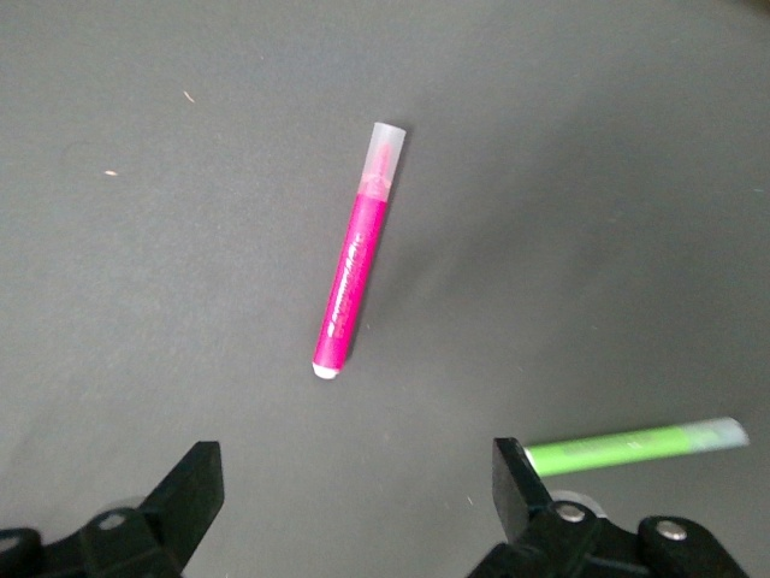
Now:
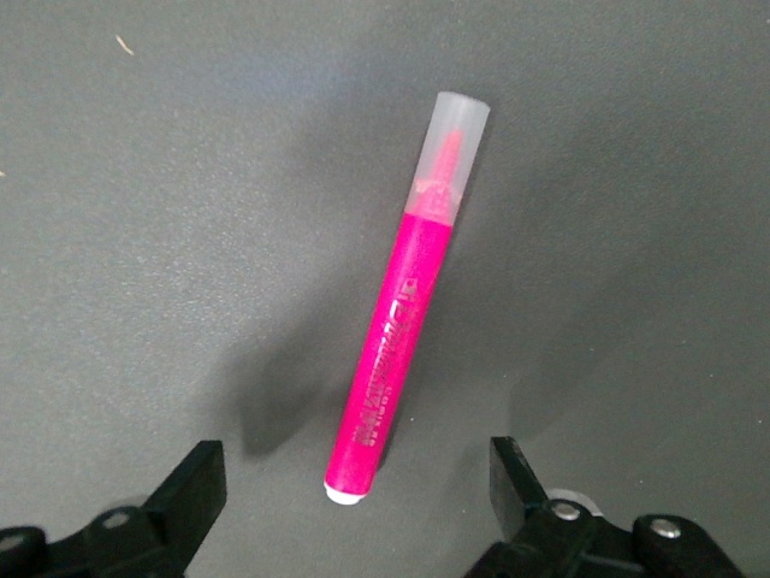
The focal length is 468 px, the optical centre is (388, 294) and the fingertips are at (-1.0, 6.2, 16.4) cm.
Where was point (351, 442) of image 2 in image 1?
[329, 335]
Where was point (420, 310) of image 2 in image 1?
[369, 253]
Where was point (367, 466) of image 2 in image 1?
[339, 350]
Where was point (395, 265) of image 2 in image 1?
[352, 225]
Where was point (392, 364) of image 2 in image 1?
[352, 286]
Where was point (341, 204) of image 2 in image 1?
[320, 189]
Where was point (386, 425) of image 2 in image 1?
[351, 325]
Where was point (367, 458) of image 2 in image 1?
[340, 346]
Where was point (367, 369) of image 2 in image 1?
[337, 288]
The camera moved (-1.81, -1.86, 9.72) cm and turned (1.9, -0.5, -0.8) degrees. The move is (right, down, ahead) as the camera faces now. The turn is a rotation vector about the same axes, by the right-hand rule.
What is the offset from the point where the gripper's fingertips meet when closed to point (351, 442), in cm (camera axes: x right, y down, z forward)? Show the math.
Same point in image 1: (329, 335)
Lens distortion: small
Without the rotation = (329, 335) rotated by (-1.9, 0.5, 0.8) degrees = (332, 350)
Disparity in y = 350 - 442 = -92 px
Pixels from centre = 350 - 294 = 56 px
Depth = (focal length · move down - pixels from centre · move ahead) / disparity = (468 · (-1.86) - 56 · 9.72) / (-92) = (-870.48 - 544.32) / (-92) = -1414.8 / (-92) = 15.4 cm
Right of the camera = (x - centre x) · depth / focal length = (351 - 388) · 15.4 / 468 = -1.2 cm
Down from the camera = (y - centre y) · depth / focal length = (442 - 294) · 15.4 / 468 = 4.9 cm
Offset = (right, down, depth) - fingertips = (-1.2, 4.9, 15.4) - (-1.0, 6.2, 16.4) = (-0.2, -1.3, -1.0) cm
Between the fingers? maybe
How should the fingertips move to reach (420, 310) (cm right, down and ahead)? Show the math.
Same point in image 1: (369, 253)
Lens distortion: small
Without the rotation = (369, 253) rotated by (-1.9, 0.5, 0.8) degrees = (374, 268)
Disparity in x = 374 - 420 = -46 px
Pixels from centre = 374 - 388 = -14 px
Depth = (focal length · move right - pixels from centre · move ahead) / disparity = (468 · (-1.81) - (-14) · 9.72) / (-46) = (-847.08 - (-136.08)) / (-46) = -711 / (-46) = 15.5 cm
Right of the camera = (x - centre x) · depth / focal length = (420 - 388) · 15.5 / 468 = 1.1 cm
Down from the camera = (y - centre y) · depth / focal length = (310 - 294) · 15.5 / 468 = 0.5 cm
Offset = (right, down, depth) - fingertips = (1.1, 0.5, 15.5) - (-1.0, 6.2, 16.4) = (2.1, -5.7, -0.9) cm
Between the fingers? no
